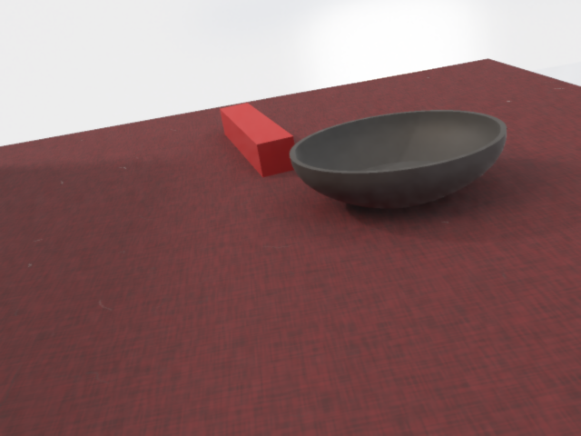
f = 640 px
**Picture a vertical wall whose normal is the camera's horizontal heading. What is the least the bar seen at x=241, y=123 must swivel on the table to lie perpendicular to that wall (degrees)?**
12 deg

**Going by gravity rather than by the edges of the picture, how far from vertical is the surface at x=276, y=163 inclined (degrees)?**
0 deg

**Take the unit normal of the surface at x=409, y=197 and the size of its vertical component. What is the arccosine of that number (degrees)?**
41 deg

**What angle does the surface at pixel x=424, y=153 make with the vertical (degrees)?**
57 deg

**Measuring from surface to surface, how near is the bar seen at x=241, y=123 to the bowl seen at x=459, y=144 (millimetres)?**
42 mm

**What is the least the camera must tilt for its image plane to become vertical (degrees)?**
21 deg

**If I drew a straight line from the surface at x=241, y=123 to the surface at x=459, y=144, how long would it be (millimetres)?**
197 mm

